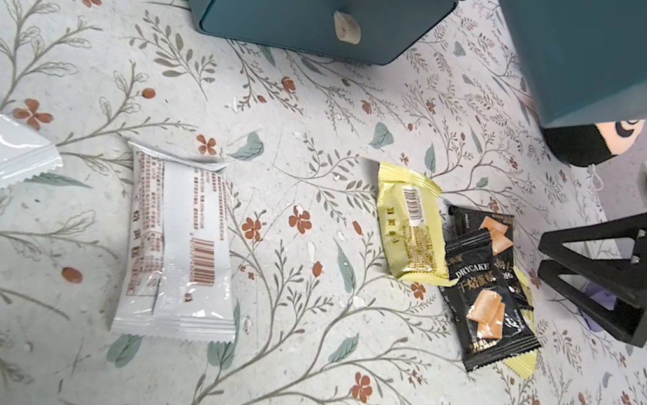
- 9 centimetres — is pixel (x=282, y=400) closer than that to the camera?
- no
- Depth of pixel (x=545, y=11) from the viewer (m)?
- about 0.130 metres
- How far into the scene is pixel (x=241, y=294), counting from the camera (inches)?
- about 8.1 inches
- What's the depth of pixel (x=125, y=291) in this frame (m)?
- about 0.164 metres
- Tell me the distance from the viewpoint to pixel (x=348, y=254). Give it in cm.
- about 27.0 centimetres
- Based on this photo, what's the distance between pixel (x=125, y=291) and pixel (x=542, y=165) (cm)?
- about 51.6 centimetres
